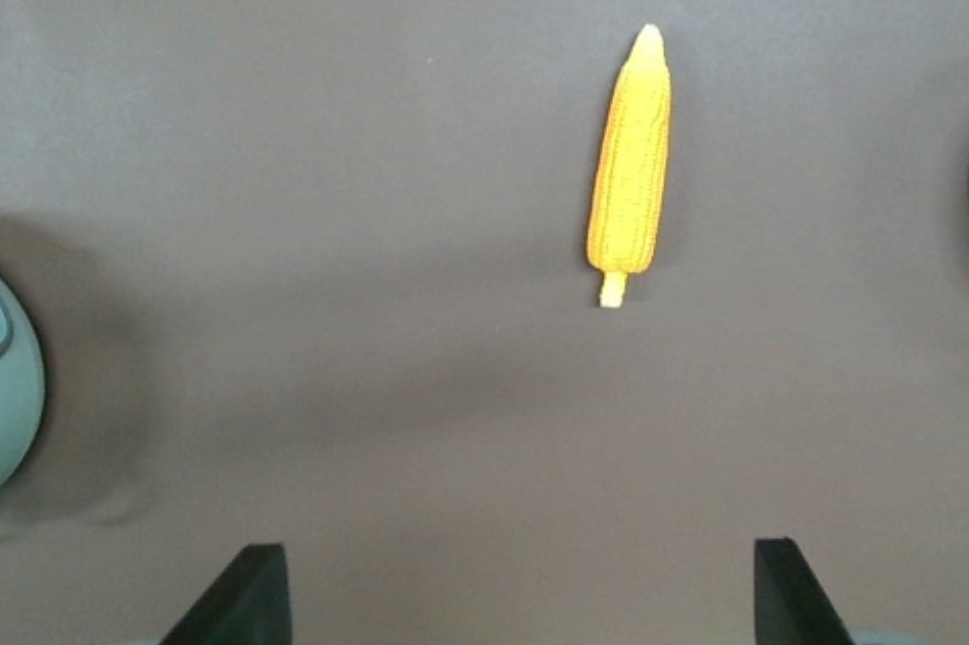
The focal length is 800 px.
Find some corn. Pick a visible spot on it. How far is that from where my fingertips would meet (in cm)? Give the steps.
Where the fingertips would meet: at (524, 551), depth: about 16.4 cm
Corn: at (634, 158), depth: about 56.9 cm
Forward = object depth - fingertip depth = 56.9 - 16.4 = 40.5 cm
Right of the fingertips: about 5.2 cm
Down from the fingertips: about -13.5 cm
Total distance = sqrt(forward^2 + right^2 + down^2) = sqrt(40.5^2 + 5.2^2 + (-13.5)^2) = 43.0 cm
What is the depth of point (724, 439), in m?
0.654
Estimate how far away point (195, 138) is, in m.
0.610
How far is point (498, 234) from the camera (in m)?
0.623
